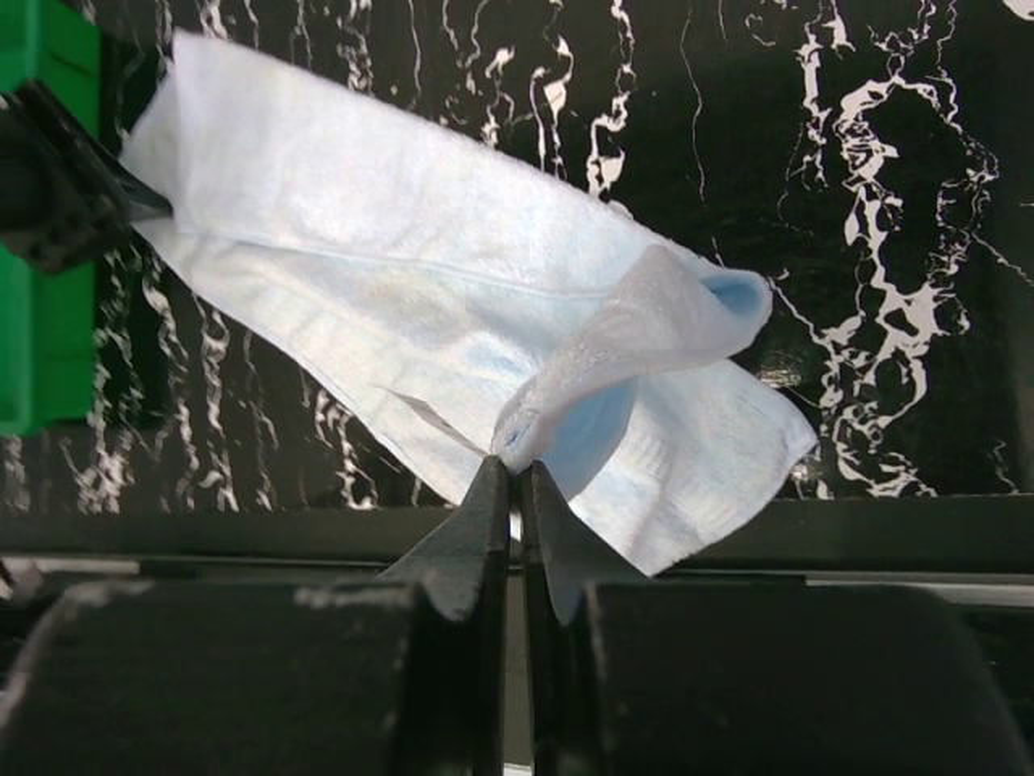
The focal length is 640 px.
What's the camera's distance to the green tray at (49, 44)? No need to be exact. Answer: Approx. 0.50 metres.
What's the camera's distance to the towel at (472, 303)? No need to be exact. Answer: Approx. 0.41 metres.
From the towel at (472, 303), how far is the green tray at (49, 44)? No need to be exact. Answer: Approx. 0.42 metres.
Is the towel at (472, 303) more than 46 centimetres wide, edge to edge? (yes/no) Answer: No.
